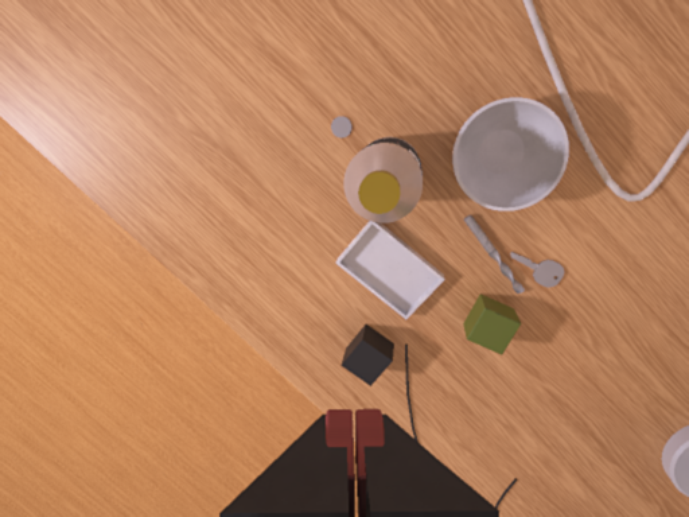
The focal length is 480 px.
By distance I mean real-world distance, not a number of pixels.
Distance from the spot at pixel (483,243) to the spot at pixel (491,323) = 8 cm
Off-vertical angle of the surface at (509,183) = 47 deg
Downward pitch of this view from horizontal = 71 deg
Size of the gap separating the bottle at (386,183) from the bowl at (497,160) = 3 cm
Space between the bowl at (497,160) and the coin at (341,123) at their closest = 10 cm
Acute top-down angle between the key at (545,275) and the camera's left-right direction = 28 deg
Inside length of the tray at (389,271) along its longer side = 9 cm
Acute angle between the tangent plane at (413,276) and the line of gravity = 90 deg
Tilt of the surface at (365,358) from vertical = 90 deg
